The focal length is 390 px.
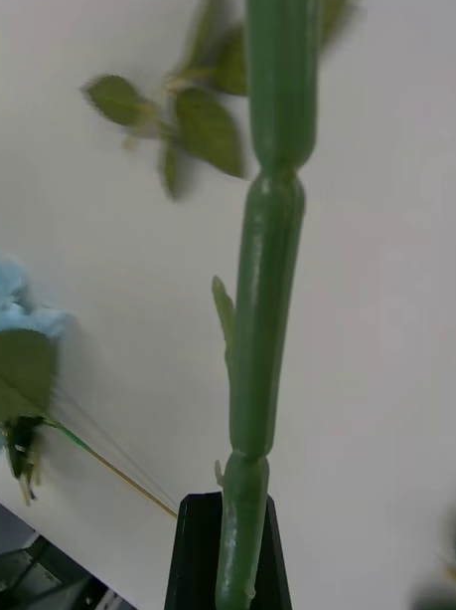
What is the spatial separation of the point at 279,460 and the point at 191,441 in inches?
2.77

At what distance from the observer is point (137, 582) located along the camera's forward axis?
0.354m

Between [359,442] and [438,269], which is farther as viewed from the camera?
[359,442]

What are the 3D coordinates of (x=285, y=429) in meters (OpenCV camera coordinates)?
(0.037, 0.080, 0.250)

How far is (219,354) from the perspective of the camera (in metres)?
0.264

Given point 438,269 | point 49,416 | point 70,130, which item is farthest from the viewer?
point 49,416

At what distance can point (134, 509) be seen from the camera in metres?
0.337

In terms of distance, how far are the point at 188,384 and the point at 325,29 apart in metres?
0.226

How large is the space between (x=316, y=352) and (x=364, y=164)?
105mm

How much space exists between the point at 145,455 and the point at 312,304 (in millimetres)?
193

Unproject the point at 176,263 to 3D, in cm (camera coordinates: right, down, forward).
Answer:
(-3.5, -2.8, 26.7)

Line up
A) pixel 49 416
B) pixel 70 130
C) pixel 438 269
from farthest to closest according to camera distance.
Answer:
pixel 49 416, pixel 70 130, pixel 438 269

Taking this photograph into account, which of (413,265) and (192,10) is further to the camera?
(192,10)

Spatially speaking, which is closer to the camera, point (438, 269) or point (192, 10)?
point (438, 269)

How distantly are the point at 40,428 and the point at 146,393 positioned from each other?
0.157m

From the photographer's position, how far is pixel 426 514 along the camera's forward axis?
0.217 meters

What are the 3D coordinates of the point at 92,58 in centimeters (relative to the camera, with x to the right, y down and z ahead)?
(-9.4, -17.2, 27.0)

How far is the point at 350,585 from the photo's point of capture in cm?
24.8

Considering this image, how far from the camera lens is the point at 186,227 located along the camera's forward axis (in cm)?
25.8

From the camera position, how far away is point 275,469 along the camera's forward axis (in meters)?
0.259

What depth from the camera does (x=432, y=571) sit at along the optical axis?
0.725ft

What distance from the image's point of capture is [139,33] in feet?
0.816

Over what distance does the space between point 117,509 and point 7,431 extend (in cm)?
12.1
